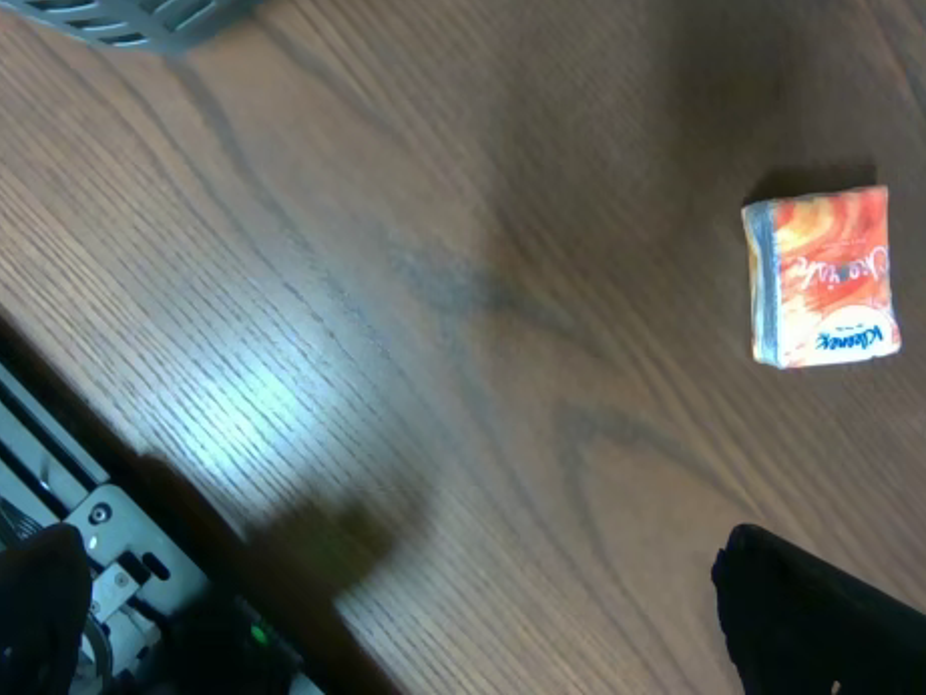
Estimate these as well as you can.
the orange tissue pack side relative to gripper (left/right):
right
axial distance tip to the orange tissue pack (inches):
7.5
